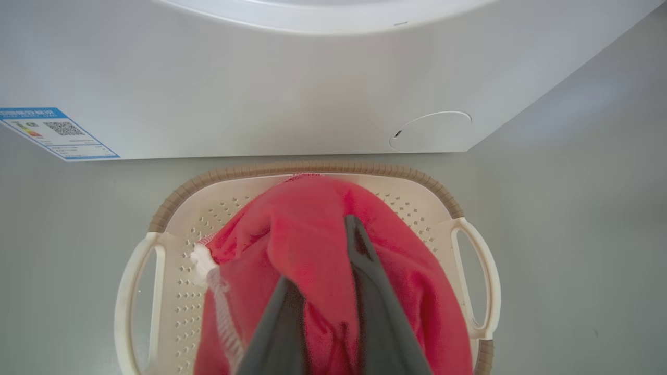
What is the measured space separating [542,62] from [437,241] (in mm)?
197

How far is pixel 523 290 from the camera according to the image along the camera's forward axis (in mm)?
389

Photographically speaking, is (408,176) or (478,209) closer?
(408,176)

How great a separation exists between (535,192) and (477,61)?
36.7 cm

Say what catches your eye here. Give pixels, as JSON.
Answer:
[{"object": "clothes", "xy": [307, 209]}]

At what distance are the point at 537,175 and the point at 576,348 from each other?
0.959 ft

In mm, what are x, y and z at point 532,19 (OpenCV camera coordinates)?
(153, -123, 185)

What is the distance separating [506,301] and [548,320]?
0.080 m

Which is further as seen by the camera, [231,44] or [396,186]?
[396,186]

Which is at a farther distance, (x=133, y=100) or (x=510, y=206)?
(x=510, y=206)

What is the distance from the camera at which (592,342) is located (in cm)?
37.8

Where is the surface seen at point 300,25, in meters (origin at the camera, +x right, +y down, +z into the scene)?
(-0.023, -0.116, 0.187)

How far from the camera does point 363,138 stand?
33.3cm

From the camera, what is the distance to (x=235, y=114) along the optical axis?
0.851 ft

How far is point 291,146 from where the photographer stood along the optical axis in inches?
13.16

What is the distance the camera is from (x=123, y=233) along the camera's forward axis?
1.031 feet

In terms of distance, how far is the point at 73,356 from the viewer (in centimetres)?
26.1

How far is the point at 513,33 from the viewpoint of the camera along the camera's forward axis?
0.642ft
